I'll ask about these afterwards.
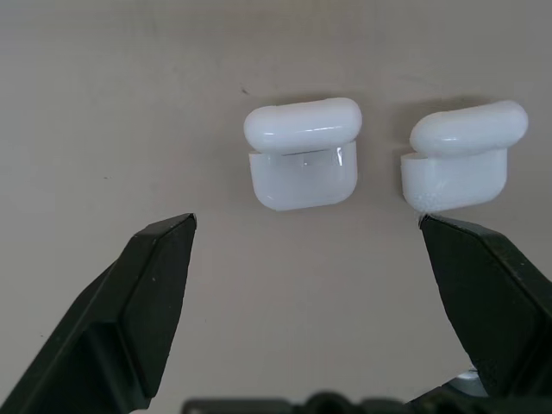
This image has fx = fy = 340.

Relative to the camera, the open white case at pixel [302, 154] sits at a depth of 160 millimetres.
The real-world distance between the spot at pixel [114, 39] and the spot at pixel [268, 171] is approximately 90 millimetres.
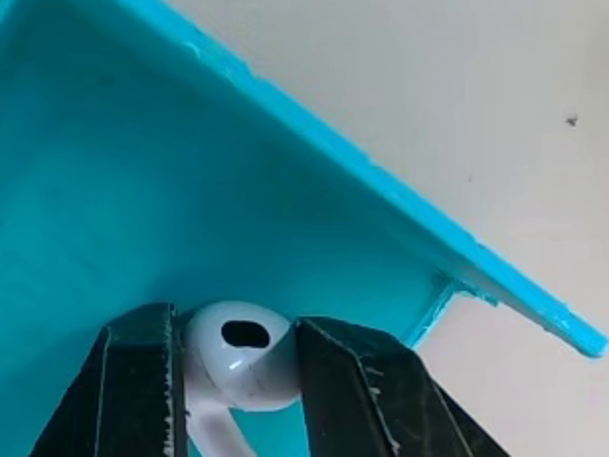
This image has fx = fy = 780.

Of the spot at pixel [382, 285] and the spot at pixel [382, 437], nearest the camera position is the spot at pixel [382, 437].
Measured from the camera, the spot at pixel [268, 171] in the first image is 162 millimetres away.
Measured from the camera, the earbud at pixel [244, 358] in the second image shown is 93 millimetres away.
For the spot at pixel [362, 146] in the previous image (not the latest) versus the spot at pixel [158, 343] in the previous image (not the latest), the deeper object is the spot at pixel [362, 146] in the previous image (not the latest).
